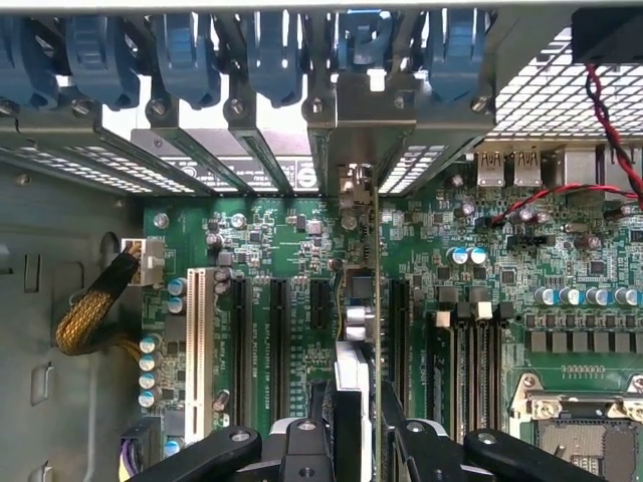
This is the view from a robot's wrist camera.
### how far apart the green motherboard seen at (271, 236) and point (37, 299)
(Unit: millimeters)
106 millimetres

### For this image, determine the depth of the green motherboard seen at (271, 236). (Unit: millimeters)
211 millimetres

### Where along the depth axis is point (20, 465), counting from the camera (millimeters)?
140 millimetres

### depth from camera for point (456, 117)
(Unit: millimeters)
99 millimetres

